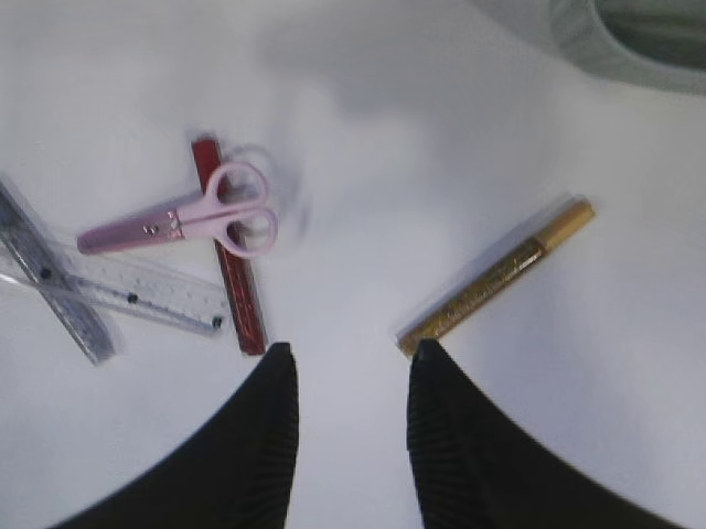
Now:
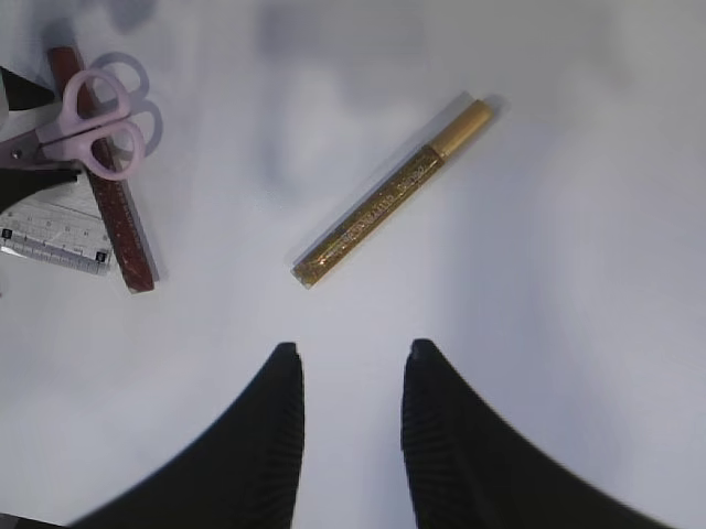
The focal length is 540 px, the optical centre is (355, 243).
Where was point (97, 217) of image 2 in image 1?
[218, 287]
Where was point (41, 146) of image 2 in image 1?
[180, 224]
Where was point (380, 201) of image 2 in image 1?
[486, 285]
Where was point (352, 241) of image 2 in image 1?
[457, 318]
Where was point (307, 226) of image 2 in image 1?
[412, 304]
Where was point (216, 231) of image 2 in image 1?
[327, 305]
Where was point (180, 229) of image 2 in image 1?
[293, 301]
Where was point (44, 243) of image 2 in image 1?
[167, 307]
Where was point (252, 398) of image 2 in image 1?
on the gripper
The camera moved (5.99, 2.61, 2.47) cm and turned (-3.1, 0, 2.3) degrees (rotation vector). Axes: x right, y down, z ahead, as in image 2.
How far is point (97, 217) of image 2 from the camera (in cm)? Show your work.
Same point in image 1: (218, 287)
Lens distortion: small
Without the rotation = (218, 287) rotated by (3.1, 0, -2.3) degrees = (220, 263)
Shift in x = 220 - 97 = 123 px
Pixels from centre = 220 - 355 = -135 px
Depth = (focal length * move right - pixels from centre * move ahead) / shift = (540 * 5.99 - (-135) * 2.47) / 123 = (3234.6 - (-333.45)) / 123 = 3568.05 / 123 = 29.0 cm
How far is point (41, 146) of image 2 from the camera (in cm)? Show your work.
Same point in image 1: (180, 224)
Lens distortion: small
Without the rotation = (180, 224) rotated by (3.1, 0, -2.3) degrees = (178, 202)
Shift in x = 178 - 41 = 137 px
Pixels from centre = 178 - 355 = -177 px
Depth = (focal length * move right - pixels from centre * move ahead) / shift = (540 * 5.99 - (-177) * 2.47) / 137 = (3234.6 - (-437.19)) / 137 = 3671.79 / 137 = 26.8 cm
